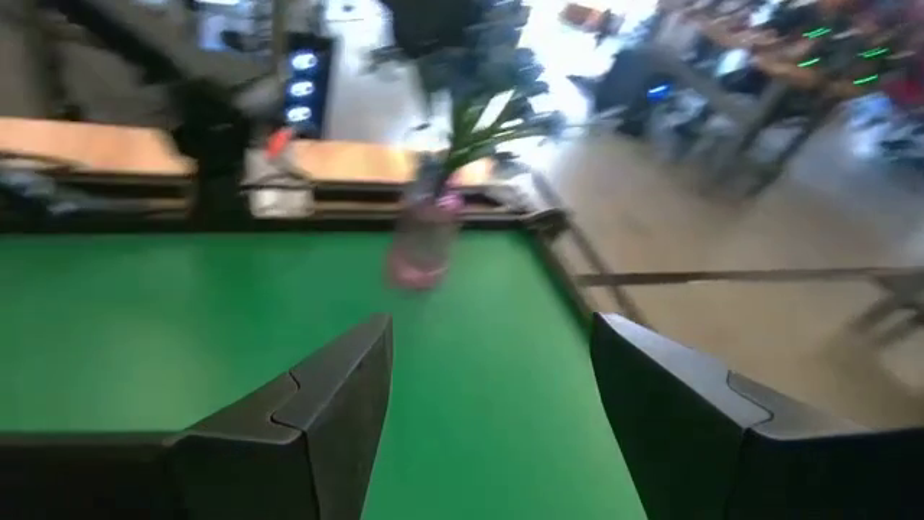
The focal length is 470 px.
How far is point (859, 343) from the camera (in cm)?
225.7
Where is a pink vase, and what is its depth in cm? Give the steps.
Pixel: (428, 223)
Endpoints: (396, 231), (450, 244)
Apparent span = √((450 - 396)² + (244 - 231)²) = 56 px
True span ≈ 5.6 cm
Depth = focal length · true span / apparent span = 470 · 5.6 / 56 = 47.0 cm
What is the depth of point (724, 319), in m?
2.09
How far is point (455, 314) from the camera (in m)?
0.48
